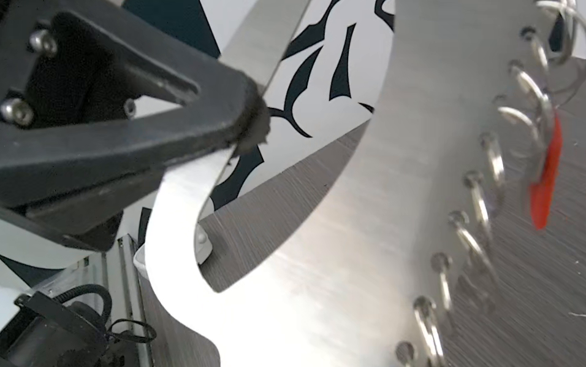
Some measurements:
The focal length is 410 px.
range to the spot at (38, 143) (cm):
11.1
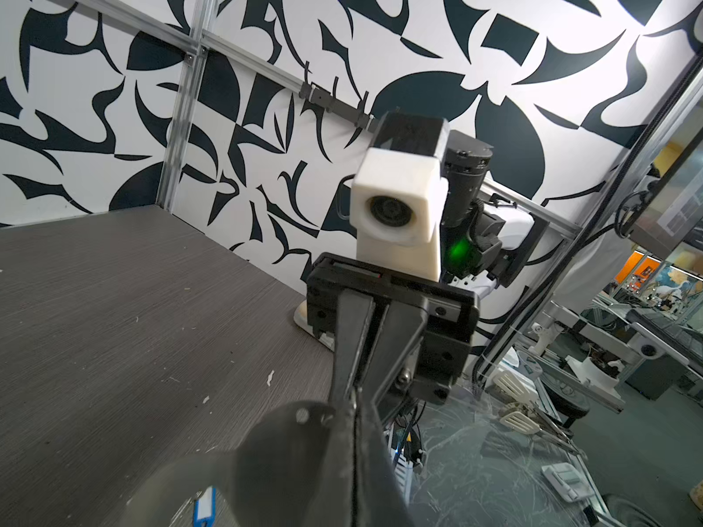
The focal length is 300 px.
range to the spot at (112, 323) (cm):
48.9
